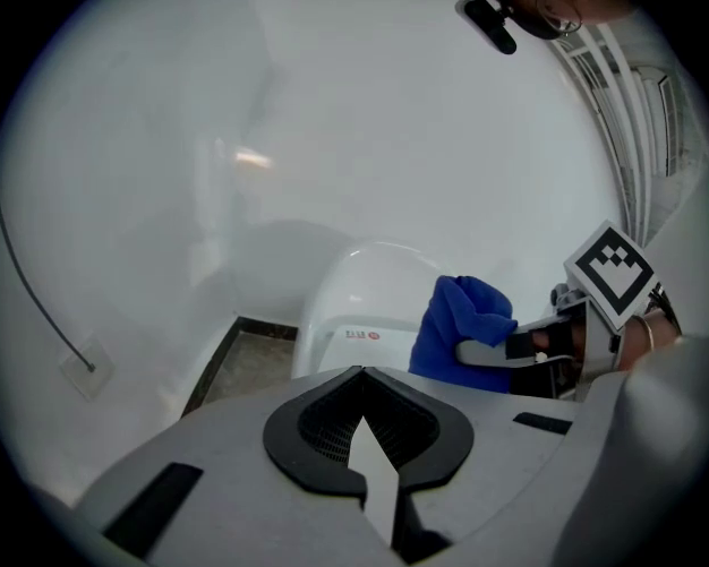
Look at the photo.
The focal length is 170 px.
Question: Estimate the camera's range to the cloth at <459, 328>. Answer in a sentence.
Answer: The depth of the cloth at <459, 328> is 14.1 centimetres.

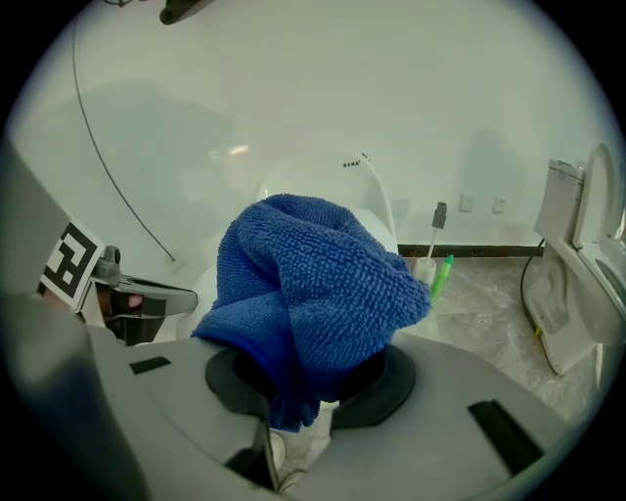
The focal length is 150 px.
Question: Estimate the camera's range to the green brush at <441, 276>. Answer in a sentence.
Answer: The depth of the green brush at <441, 276> is 46.4 centimetres.

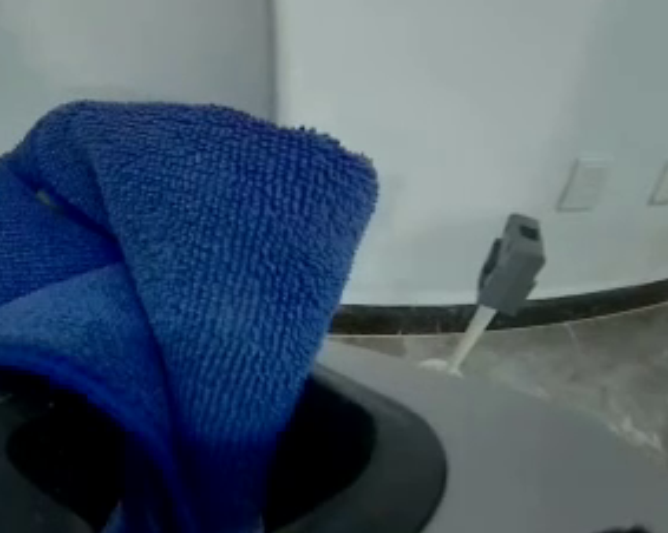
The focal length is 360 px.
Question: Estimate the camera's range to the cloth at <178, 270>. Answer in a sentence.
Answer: The depth of the cloth at <178, 270> is 7.1 centimetres.

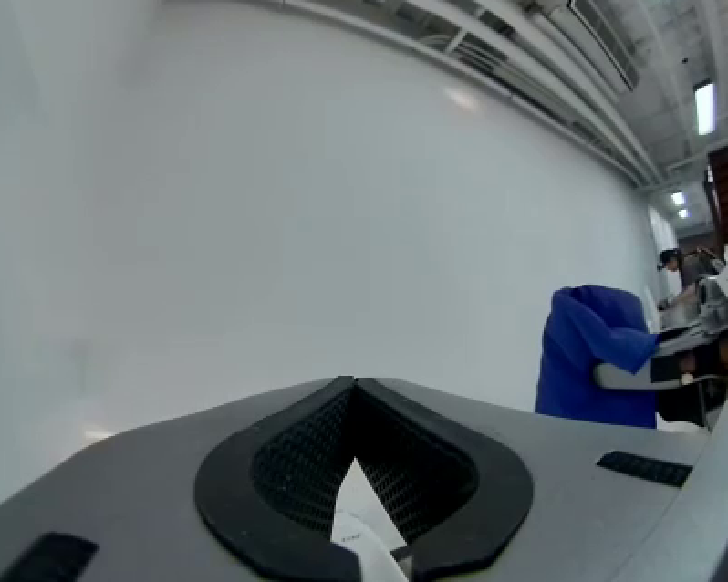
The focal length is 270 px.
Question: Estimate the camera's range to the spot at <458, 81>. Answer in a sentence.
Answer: The depth of the spot at <458, 81> is 133.4 centimetres.

